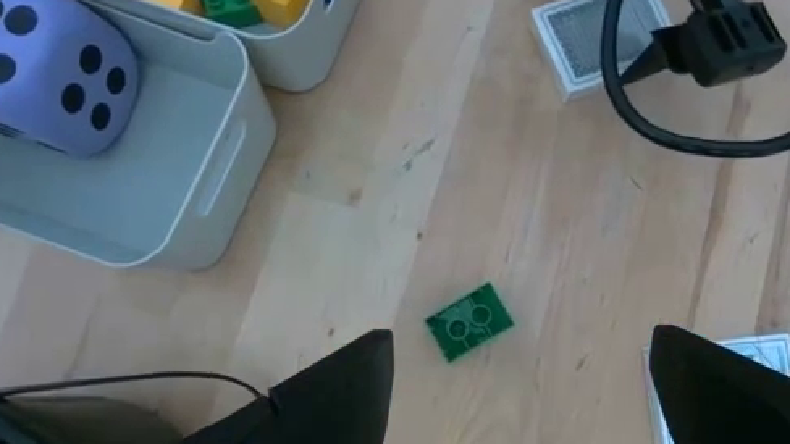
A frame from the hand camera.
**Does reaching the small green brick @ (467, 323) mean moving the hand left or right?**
left

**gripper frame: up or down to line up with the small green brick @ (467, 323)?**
down

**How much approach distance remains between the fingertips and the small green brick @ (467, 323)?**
19.3cm

